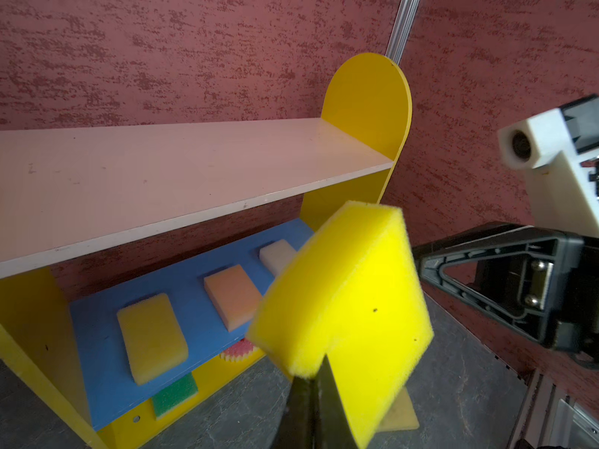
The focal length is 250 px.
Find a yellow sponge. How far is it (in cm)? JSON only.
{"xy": [157, 350], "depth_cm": 36.3}
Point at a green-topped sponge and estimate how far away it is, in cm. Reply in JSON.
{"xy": [182, 390], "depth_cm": 45.0}
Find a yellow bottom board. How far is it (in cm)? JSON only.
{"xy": [127, 432], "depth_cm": 40.9}
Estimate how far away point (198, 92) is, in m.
0.465
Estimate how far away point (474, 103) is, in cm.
63.1
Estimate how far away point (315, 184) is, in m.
0.339
